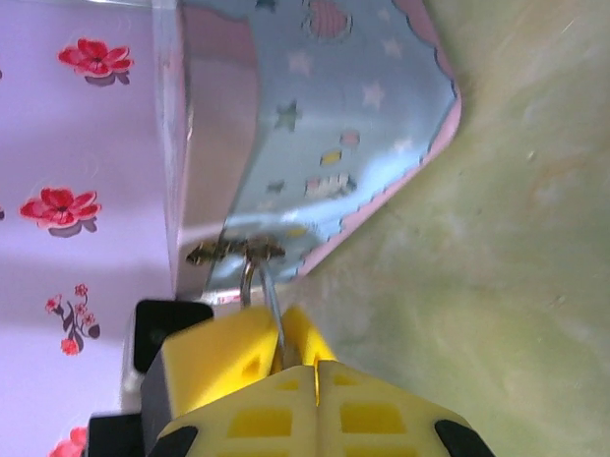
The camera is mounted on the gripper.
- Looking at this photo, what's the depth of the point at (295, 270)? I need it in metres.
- 0.192 m
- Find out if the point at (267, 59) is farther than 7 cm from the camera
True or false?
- true
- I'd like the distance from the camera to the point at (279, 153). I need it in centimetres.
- 10.0 cm
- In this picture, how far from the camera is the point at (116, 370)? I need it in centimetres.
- 65.7 cm
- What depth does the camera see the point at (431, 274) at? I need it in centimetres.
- 13.3 cm
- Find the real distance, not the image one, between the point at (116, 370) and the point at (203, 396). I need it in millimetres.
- 657 mm
